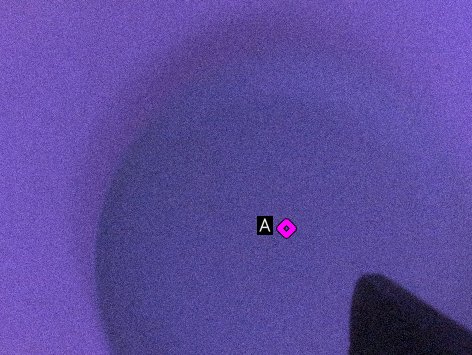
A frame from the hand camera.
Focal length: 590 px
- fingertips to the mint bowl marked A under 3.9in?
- no
